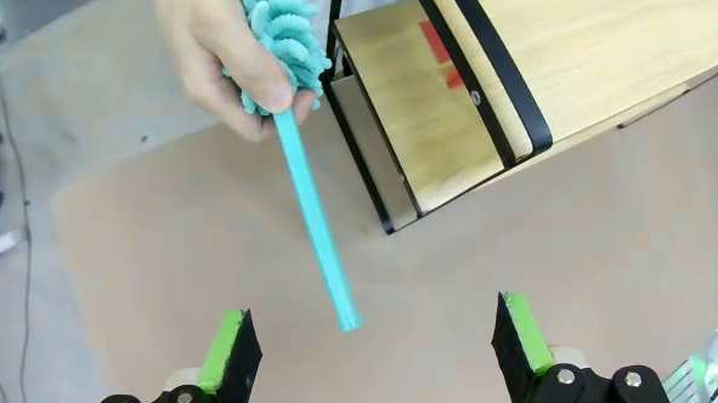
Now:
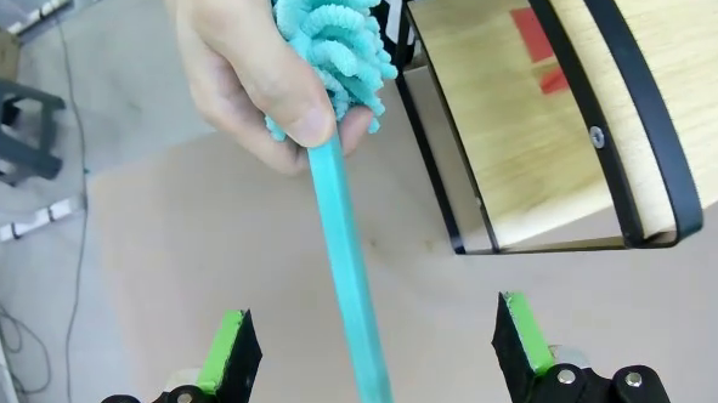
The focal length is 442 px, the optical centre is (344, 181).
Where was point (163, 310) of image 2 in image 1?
[129, 310]
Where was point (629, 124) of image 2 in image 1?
[496, 87]
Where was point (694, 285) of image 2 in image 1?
[610, 248]
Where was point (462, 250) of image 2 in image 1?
[392, 230]
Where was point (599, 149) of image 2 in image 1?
[478, 106]
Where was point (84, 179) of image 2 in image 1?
[25, 210]
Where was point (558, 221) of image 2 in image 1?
[470, 188]
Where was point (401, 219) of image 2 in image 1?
[338, 209]
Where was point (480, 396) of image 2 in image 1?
[426, 361]
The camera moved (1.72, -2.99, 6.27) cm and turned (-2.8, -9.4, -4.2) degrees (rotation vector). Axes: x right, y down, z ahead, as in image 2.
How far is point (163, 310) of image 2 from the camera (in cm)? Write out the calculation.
Same point in image 1: (129, 310)
Lens distortion: too large to triangulate
Estimated depth ≈ 46.1 cm
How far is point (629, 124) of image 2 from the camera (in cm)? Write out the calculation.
Same point in image 1: (496, 87)
Lens distortion: too large to triangulate
Estimated depth ≈ 11.7 cm
